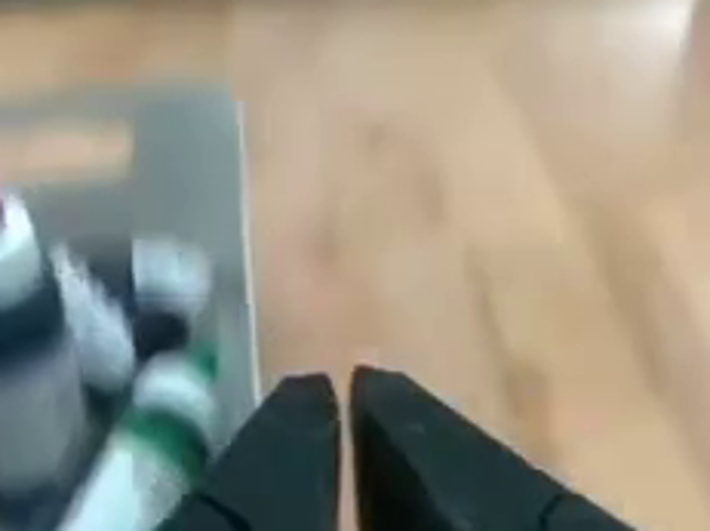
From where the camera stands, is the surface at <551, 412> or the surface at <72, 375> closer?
the surface at <72, 375>
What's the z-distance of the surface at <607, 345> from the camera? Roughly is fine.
35 centimeters
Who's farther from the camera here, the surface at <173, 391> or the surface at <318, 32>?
the surface at <318, 32>
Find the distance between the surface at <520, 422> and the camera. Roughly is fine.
32 centimeters
